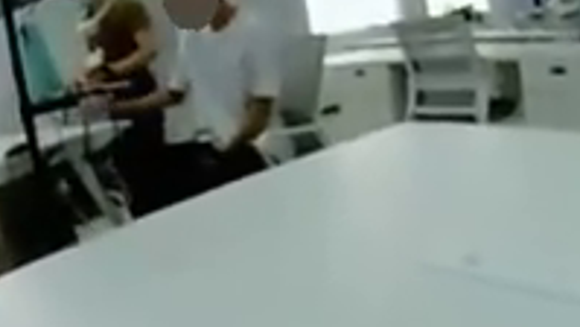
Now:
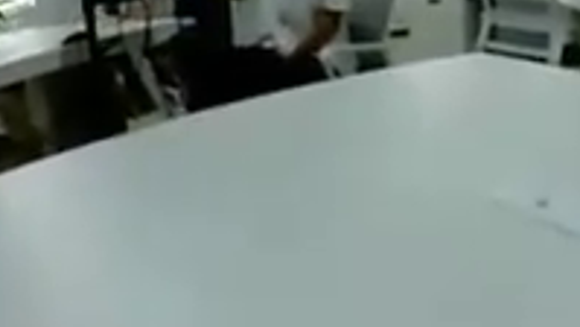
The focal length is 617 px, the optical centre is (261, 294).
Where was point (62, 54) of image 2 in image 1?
[6, 167]
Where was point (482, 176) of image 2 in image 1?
[416, 243]
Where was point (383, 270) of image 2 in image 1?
out of view
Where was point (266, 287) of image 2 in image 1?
out of view
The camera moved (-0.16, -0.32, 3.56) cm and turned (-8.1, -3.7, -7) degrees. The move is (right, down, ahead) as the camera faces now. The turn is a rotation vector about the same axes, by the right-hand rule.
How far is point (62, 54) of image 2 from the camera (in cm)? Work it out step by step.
Same point in image 1: (6, 167)
Lens distortion: too large to triangulate
Depth by eye ~ 188.4 cm
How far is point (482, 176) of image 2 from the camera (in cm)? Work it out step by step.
Same point in image 1: (416, 243)
Lens distortion: too large to triangulate
Depth by eye ~ 51.1 cm
